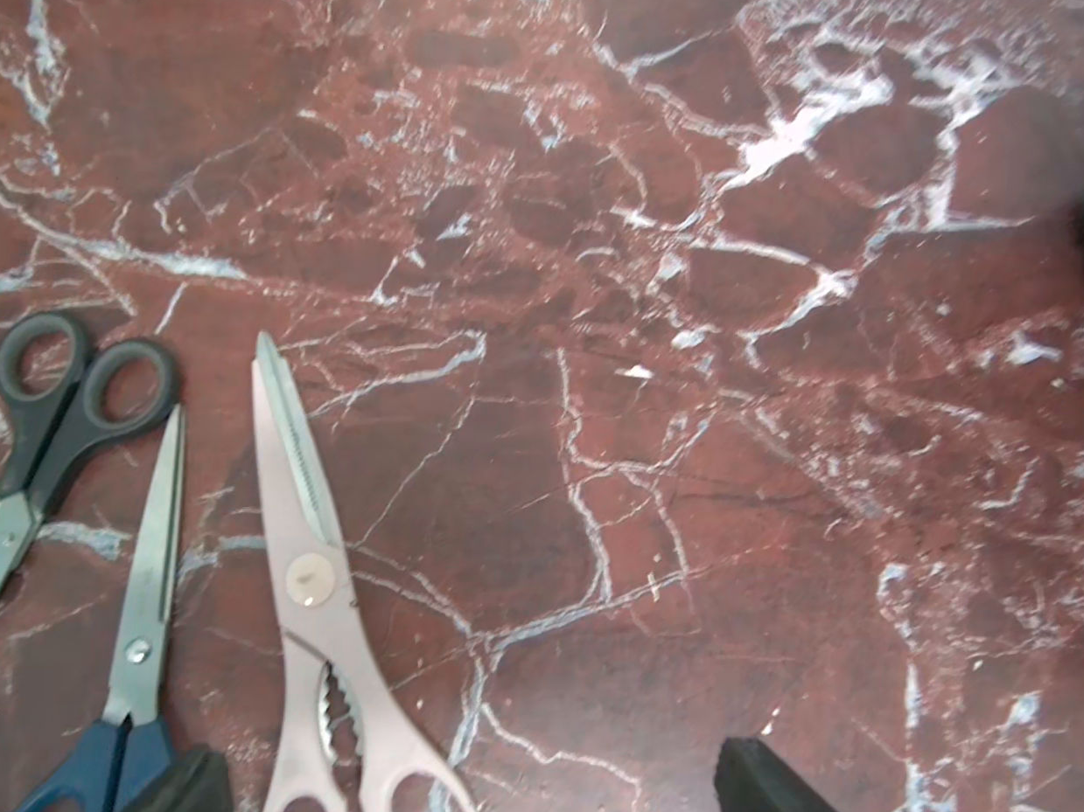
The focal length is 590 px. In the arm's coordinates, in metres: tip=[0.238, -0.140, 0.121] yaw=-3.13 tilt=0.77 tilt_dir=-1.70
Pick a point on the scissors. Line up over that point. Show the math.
Scissors: at (325, 644)
Spot straight below the gripper: (428, 687)
Offset right in the image ≈ -0.035 m
Offset up in the image ≈ 0.013 m
Image right, in the arm's axes = (cos(yaw), sin(yaw)) = (cos(-3.13), sin(-3.13)) = (-1.000, -0.012)
Image up, in the arm's axes = (-sin(yaw), cos(yaw)) = (0.012, -1.000)
Move = offset right * image right + offset up * image up = -0.035 * (-1.000, -0.012) + 0.013 * (0.012, -1.000) = (0.035, -0.013) m
New position = tip + move = (0.238, -0.140) + (0.035, -0.013) = (0.273, -0.153) m
Distance to move = sqrt(0.035^2 + (-0.013)^2) = 0.037 m
Lined up before moving (within 0.02 m)? 0.037 >= 0.02, so no
